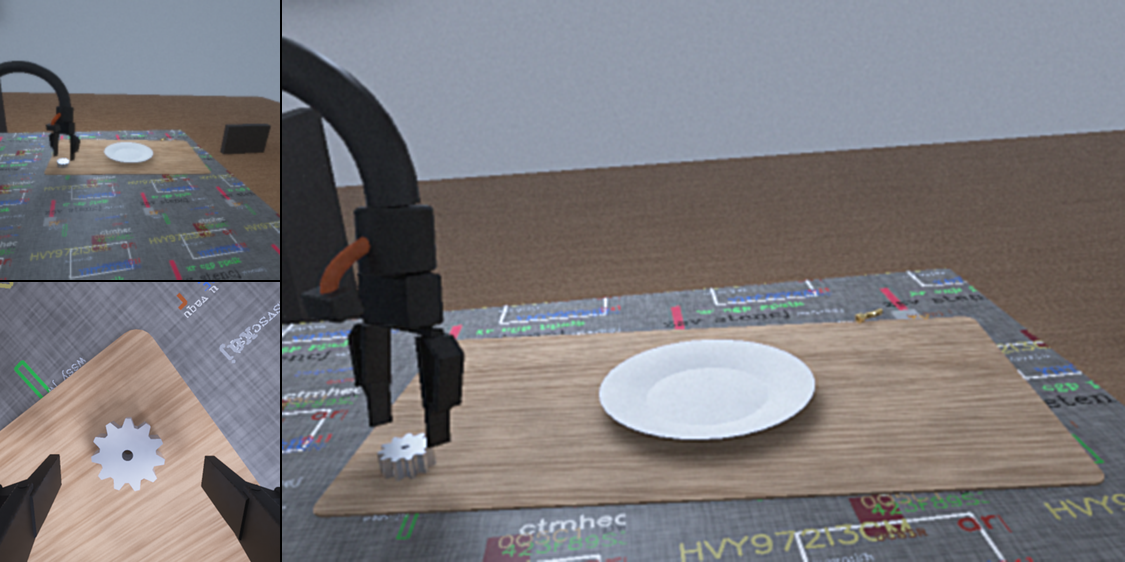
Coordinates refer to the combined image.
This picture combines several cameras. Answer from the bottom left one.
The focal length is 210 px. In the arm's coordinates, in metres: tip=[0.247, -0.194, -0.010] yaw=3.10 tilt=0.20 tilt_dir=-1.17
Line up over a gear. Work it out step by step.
Gear: at (125, 462)
Going straight down, the gripper lands at: (131, 466)
Offset right in the picture ≈ -0.004 m
Offset up in the picture ≈ 0.002 m
Picture right, in the arm's axes = (cos(yaw), sin(yaw)) = (cos(3.10), sin(3.10)) = (-0.999, 0.042)
Picture up, in the arm's axes = (-sin(yaw), cos(yaw)) = (-0.042, -0.999)
Move = offset right · picture right + offset up · picture up = -0.004 · (-0.999, 0.042) + 0.002 · (-0.042, -0.999) = (0.004, -0.002) m
Goal = tip + move = (0.247, -0.194) + (0.004, -0.002) = (0.251, -0.196) m
Distance to move = √(0.004² + (-0.002)²) = 0.004 m
Lined up before moving (within 0.02 m)? 0.004 < 0.02, so yes
